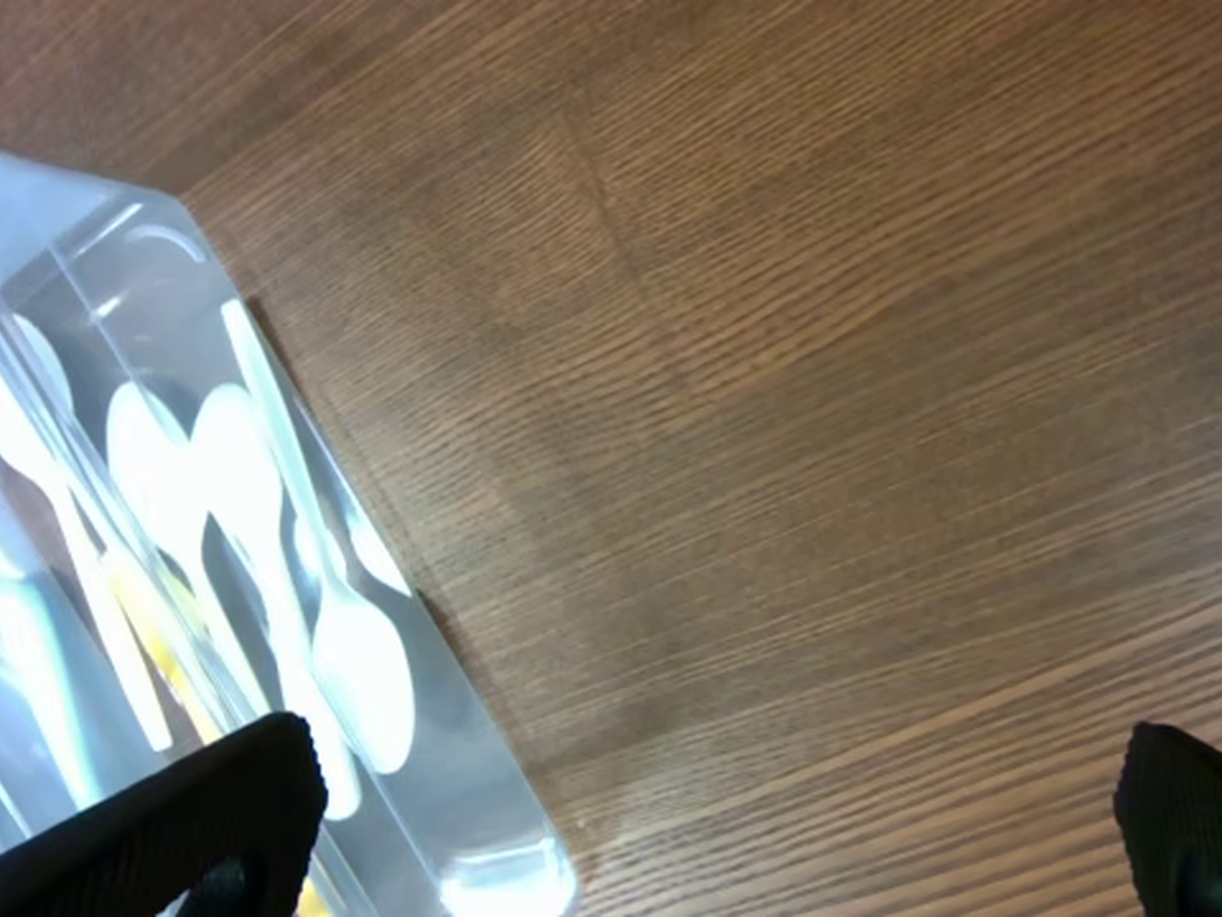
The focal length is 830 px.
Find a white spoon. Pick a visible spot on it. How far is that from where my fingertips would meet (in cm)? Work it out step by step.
Where the fingertips would meet: pixel (716, 759), depth ≈ 9.5 cm
White spoon: pixel (235, 467), depth ≈ 28.8 cm
Forward = object depth - fingertip depth = 28.8 - 9.5 = 19.3 cm
Right of the fingertips ≈ -16.9 cm
Down from the fingertips ≈ -3.1 cm
Straight-line distance = √(forward² + right² + down²) = √(19.3² + (-16.9)² + (-3.1)²) = 25.8 cm
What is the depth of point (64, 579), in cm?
31.0
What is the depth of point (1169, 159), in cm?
22.3
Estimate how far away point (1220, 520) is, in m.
0.23
